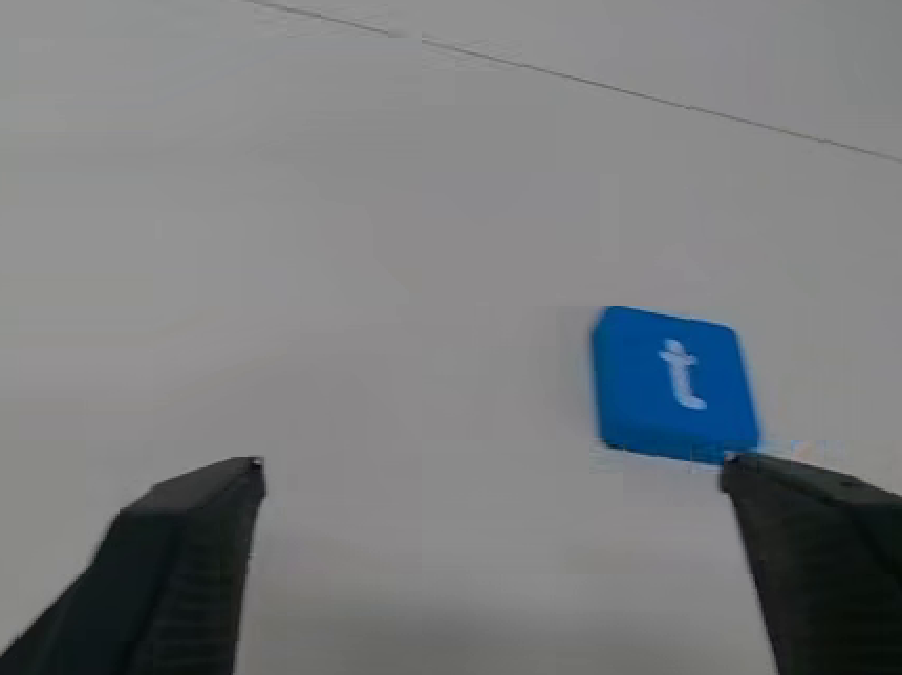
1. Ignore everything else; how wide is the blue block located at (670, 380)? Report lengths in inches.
I'd estimate 1.4 in.
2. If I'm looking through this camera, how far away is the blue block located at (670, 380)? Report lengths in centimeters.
Looks like 18.9 cm.
